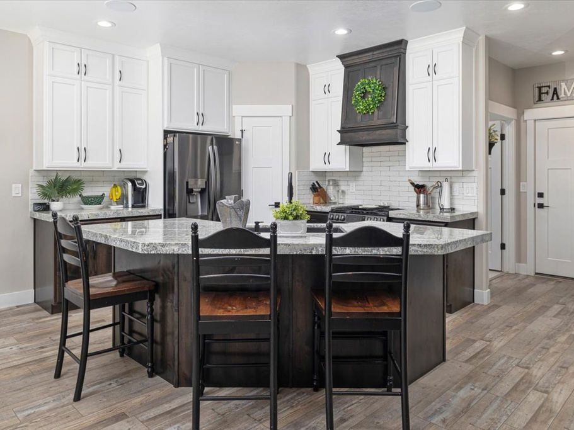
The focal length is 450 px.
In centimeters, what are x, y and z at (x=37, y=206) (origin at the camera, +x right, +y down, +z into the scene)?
(-243, -8, 433)

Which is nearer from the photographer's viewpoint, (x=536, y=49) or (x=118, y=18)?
(x=118, y=18)

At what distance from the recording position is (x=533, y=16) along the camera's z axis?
3.92 meters

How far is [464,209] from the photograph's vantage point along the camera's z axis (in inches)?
181

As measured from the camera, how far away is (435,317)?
108 inches

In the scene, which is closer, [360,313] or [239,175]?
[360,313]

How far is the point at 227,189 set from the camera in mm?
5056

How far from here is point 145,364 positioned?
282 centimetres

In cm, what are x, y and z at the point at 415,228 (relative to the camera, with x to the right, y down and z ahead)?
(78, 8, 273)

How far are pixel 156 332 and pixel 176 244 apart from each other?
787mm

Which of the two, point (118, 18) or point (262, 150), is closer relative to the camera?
point (118, 18)

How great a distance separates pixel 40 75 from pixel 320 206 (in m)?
3.17

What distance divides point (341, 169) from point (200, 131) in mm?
1723

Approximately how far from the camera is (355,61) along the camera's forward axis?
5016mm

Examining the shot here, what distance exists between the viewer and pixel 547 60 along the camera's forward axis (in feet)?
17.3

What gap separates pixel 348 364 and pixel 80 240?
1621mm

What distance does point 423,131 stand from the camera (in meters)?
4.59

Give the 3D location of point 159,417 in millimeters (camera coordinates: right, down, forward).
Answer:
(-645, 1023, 2241)

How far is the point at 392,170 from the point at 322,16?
2047mm

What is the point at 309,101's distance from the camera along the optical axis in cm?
559

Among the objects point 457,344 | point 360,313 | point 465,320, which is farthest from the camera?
point 465,320

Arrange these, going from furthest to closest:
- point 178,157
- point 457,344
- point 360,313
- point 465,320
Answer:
1. point 178,157
2. point 465,320
3. point 457,344
4. point 360,313

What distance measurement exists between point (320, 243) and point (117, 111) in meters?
3.38
